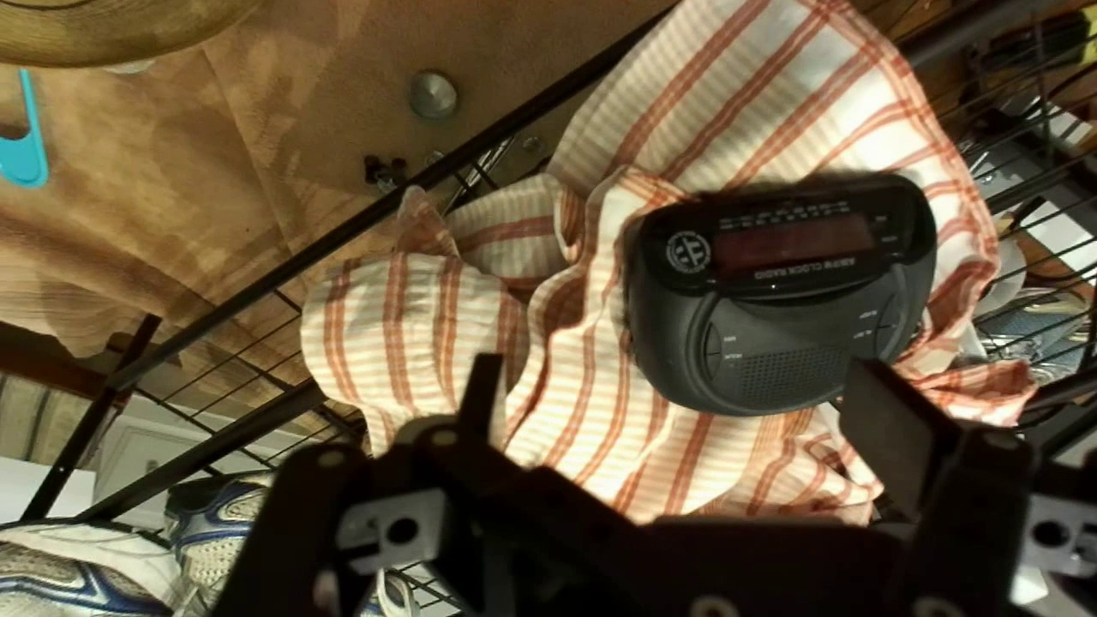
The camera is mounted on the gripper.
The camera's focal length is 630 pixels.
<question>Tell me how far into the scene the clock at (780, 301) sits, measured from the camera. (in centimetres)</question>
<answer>26.5</answer>
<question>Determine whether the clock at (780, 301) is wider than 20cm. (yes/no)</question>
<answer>No.</answer>
